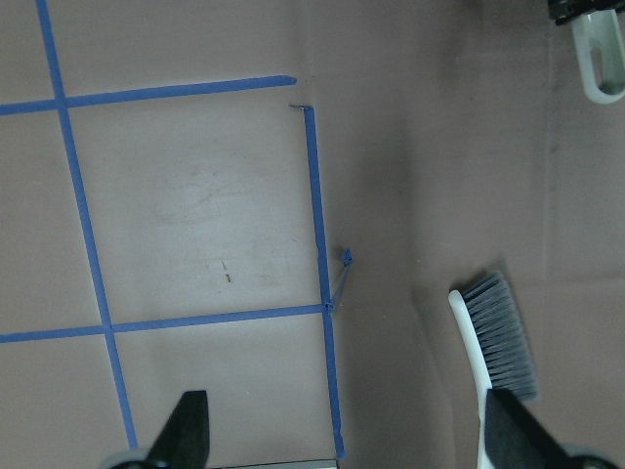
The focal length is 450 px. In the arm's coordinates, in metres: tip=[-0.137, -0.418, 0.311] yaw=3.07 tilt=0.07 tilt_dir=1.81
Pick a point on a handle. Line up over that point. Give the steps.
Handle: pixel (598, 38)
Spot straight below the gripper: (322, 235)
Offset right in the image ≈ 0.233 m
Offset up in the image ≈ 0.176 m
Image right, in the arm's axes = (cos(yaw), sin(yaw)) = (cos(3.07), sin(3.07)) = (-0.997, 0.072)
Image up, in the arm's axes = (-sin(yaw), cos(yaw)) = (-0.072, -0.997)
Move = offset right * image right + offset up * image up = 0.233 * (-0.997, 0.072) + 0.176 * (-0.072, -0.997) = (-0.245, -0.159) m
New position = tip + move = (-0.137, -0.418) + (-0.245, -0.159) = (-0.382, -0.577) m
Distance to move = sqrt((-0.245)^2 + (-0.159)^2) = 0.292 m
Lined up before moving (within 0.02 m)? 0.292 >= 0.02, so no
